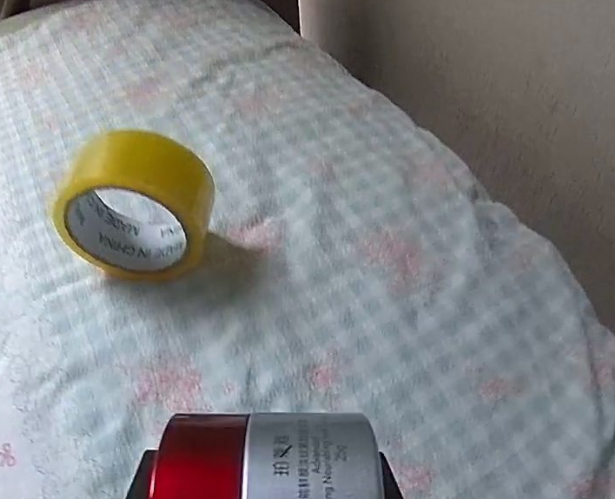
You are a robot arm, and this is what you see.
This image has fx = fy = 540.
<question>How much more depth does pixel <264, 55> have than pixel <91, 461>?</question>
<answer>26.3 centimeters</answer>
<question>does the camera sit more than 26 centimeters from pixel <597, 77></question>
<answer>yes</answer>
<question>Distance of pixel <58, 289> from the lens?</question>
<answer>32.6 centimeters</answer>
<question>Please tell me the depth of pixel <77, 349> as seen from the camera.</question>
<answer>29.8 centimeters</answer>
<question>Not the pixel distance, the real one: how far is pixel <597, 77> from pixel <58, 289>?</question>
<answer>47.0 centimeters</answer>
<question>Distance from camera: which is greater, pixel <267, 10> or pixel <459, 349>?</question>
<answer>pixel <267, 10></answer>
